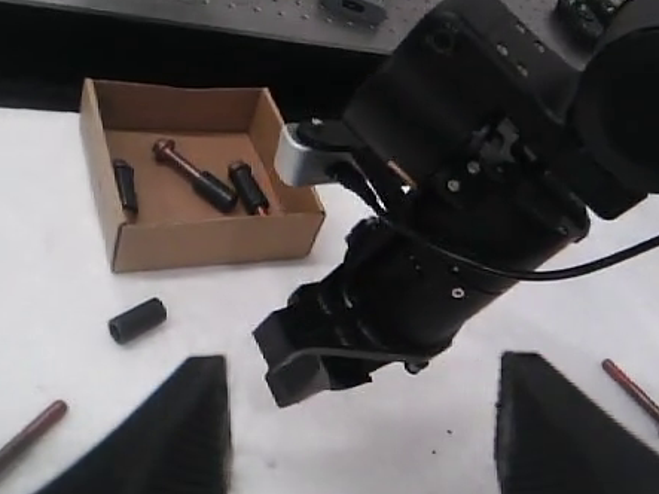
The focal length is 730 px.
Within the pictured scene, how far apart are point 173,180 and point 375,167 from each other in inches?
11.73

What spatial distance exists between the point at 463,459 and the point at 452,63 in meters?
0.308

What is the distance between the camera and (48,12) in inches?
23.30

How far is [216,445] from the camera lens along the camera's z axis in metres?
0.111

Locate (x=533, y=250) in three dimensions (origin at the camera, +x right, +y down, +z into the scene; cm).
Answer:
(8.2, 0.1, 29.4)

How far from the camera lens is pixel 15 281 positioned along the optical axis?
0.477 m

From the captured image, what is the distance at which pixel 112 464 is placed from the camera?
0.086 metres

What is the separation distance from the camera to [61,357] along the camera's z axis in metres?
0.453

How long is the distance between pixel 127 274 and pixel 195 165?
12.5 cm

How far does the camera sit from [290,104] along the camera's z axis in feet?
2.368

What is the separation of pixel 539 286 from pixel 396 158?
380 mm

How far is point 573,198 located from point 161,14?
45.5cm

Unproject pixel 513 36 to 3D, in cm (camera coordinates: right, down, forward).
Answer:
(7.1, -8.1, 27.8)

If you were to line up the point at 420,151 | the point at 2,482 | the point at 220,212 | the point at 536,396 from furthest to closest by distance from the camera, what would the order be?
the point at 220,212
the point at 2,482
the point at 420,151
the point at 536,396

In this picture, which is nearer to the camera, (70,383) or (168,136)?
(70,383)

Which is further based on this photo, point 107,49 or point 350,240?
point 107,49

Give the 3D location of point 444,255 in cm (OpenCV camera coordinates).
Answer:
(4.7, 0.3, 29.8)

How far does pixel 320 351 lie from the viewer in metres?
0.304

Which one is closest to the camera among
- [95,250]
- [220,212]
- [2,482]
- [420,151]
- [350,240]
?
[420,151]

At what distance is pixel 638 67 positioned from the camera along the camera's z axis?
0.810 ft

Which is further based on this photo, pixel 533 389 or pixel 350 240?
pixel 350 240

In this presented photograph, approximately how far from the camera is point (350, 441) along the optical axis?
47.6 cm

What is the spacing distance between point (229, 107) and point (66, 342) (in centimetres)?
24.6
